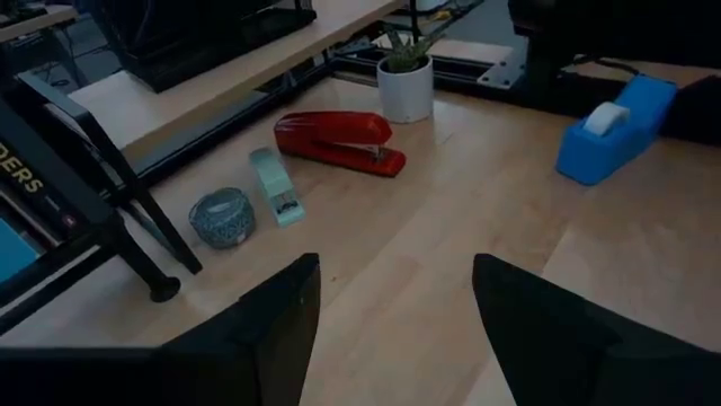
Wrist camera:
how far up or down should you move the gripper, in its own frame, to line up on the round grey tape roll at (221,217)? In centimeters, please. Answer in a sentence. The gripper should go 7.9 centimeters down.
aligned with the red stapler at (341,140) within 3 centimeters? no
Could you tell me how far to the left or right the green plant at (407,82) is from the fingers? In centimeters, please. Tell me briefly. 4.5 centimeters right, roughly.
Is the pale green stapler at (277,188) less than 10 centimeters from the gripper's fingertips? no
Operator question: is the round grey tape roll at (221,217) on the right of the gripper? no
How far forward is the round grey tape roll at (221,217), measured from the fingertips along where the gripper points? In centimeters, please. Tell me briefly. Approximately 24.2 centimeters.
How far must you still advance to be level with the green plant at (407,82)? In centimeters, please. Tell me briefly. 39.7 centimeters from the fingertips.
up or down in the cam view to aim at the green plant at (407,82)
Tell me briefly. Up.
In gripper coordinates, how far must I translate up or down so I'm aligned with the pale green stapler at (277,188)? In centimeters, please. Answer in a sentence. The gripper should go 5.7 centimeters down.
